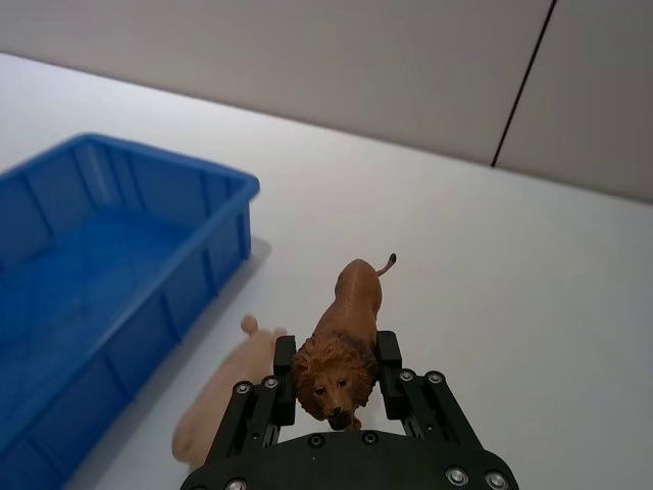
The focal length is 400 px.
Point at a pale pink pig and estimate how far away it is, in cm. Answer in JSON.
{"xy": [219, 393], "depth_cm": 20.5}
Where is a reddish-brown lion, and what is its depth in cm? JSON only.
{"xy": [352, 305], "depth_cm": 17.0}
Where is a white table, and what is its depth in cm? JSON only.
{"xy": [490, 264], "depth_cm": 36.2}
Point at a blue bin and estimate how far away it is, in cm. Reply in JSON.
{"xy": [188, 290], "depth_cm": 27.0}
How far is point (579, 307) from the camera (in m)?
0.328
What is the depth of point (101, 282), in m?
0.313
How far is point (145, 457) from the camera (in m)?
0.223
